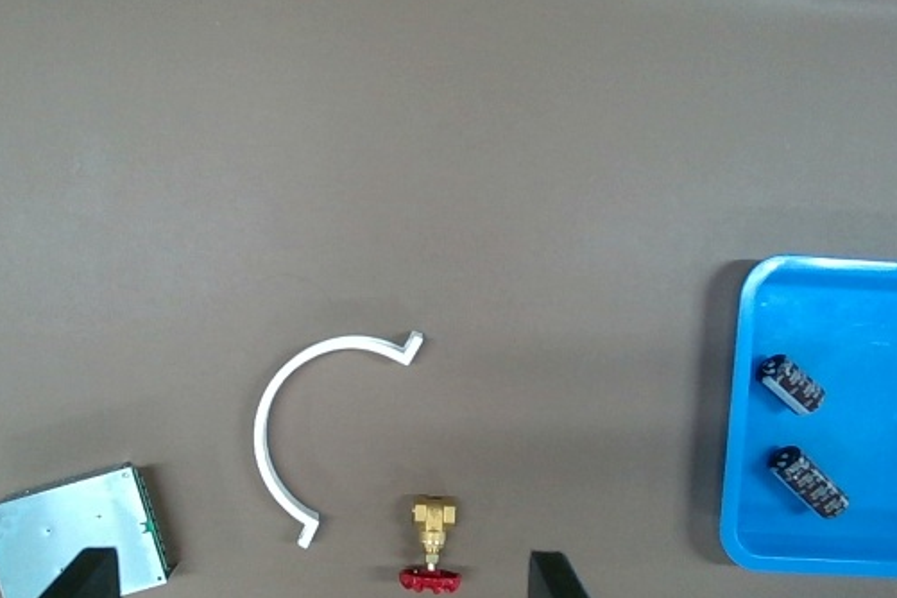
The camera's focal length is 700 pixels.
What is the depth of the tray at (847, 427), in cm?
58.2
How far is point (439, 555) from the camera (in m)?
0.594
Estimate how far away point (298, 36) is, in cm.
56.9
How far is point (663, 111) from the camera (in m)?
0.581
